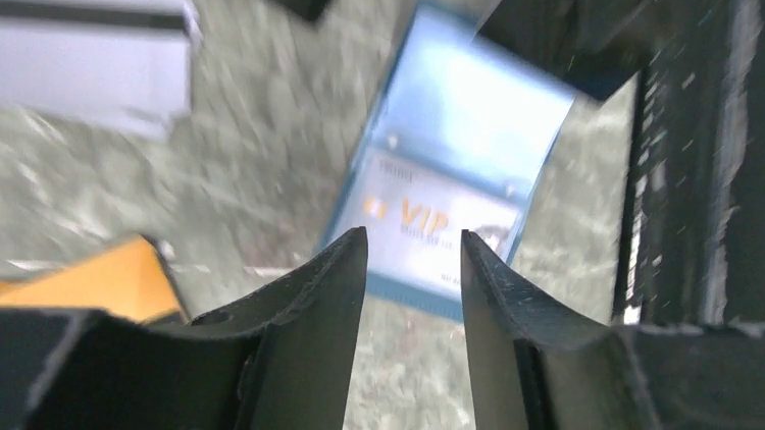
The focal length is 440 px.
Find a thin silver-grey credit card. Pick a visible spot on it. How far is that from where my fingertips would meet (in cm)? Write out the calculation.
Where the fingertips would meet: pixel (413, 240), depth ≈ 14.9 cm
Thin silver-grey credit card: pixel (412, 206), depth ≈ 23.1 cm
Ahead = object depth - fingertip depth = 23.1 - 14.9 = 8.2 cm
Right of the fingertips ≈ -0.4 cm
Down from the fingertips ≈ -0.8 cm
Total distance = √(ahead² + right² + down²) = √(8.2² + (-0.4)² + (-0.8)²) = 8.2 cm
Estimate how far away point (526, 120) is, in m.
0.24
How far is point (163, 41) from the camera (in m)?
0.20
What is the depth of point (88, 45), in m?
0.20
